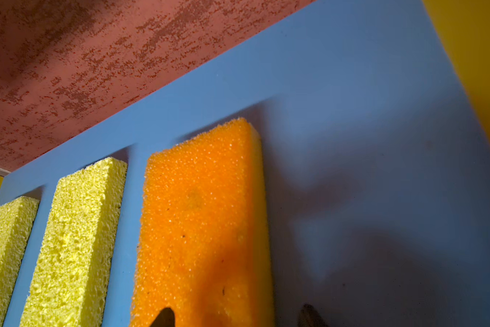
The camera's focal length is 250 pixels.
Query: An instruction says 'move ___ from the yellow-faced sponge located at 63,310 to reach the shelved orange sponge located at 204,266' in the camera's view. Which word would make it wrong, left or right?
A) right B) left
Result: B) left
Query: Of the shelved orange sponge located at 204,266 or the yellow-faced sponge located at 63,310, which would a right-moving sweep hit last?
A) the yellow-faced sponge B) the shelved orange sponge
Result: B) the shelved orange sponge
